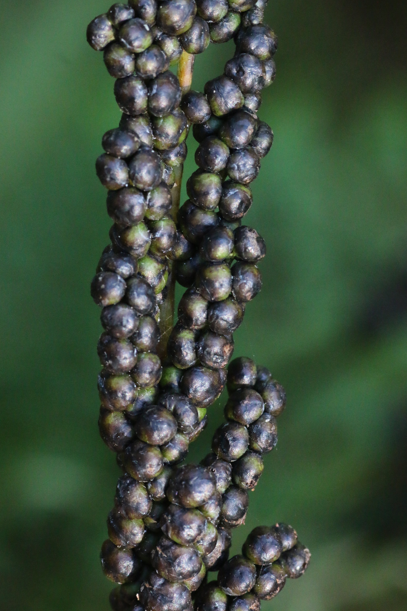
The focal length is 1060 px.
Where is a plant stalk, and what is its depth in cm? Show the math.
Position in the image: (174, 212)
Edges: (162, 361), (186, 53)
Size in the image = sqrt((186 - 162)^2 + (361 - 53)^2) = 309 px
Actual size ≈ 2.2 cm
Distance from the camera = focal length * actual size / size in the image = 1060 * 2.2 / 309 = 7.5 cm
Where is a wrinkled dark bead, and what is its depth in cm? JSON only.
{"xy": [191, 486], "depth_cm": 7.0}
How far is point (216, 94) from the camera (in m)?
0.074
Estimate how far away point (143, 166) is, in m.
0.069
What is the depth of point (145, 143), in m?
0.070
